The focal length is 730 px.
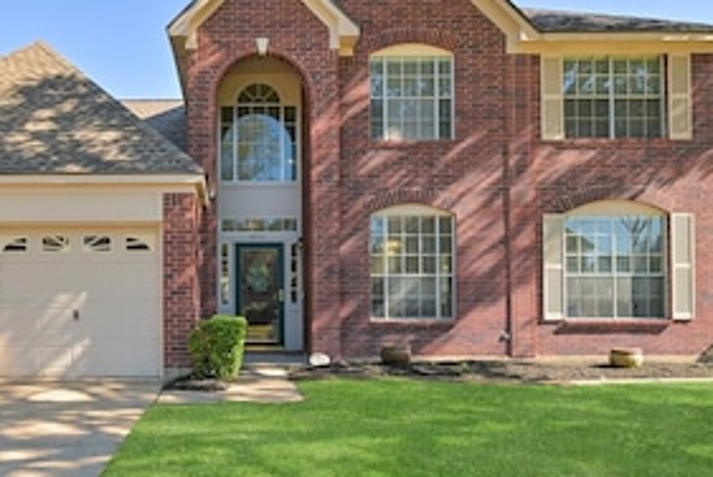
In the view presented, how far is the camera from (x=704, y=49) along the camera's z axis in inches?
625

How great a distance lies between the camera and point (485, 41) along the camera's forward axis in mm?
15122

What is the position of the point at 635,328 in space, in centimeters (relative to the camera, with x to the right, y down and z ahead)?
(521, 179, 1521)

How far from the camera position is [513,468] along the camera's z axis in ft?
19.9

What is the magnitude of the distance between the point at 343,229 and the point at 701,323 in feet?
23.6

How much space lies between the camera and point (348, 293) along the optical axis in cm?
1408

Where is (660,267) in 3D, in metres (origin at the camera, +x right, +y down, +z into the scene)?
(5.74, 0.63, 15.52)

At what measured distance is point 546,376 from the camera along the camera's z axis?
12.5m

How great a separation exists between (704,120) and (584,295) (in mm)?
4145

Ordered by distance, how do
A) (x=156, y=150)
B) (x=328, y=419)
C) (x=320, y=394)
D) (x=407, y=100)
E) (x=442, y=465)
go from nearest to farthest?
(x=442, y=465)
(x=328, y=419)
(x=320, y=394)
(x=156, y=150)
(x=407, y=100)

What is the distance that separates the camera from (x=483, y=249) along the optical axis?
14.7 meters

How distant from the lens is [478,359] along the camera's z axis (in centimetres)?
1437

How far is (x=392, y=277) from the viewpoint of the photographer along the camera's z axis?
14434 millimetres

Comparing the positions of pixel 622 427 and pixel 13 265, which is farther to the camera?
pixel 13 265

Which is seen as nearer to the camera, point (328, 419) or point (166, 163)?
point (328, 419)

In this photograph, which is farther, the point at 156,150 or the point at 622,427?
the point at 156,150

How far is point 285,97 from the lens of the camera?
15.5 m

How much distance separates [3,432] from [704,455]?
657 cm

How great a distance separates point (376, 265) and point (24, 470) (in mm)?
9460

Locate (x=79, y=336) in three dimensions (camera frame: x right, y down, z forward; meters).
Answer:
(-4.47, 1.57, 11.12)

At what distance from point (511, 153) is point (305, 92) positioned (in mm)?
4134

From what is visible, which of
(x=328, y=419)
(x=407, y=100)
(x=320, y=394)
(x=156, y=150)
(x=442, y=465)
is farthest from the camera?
(x=407, y=100)

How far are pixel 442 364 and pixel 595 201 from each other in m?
4.55
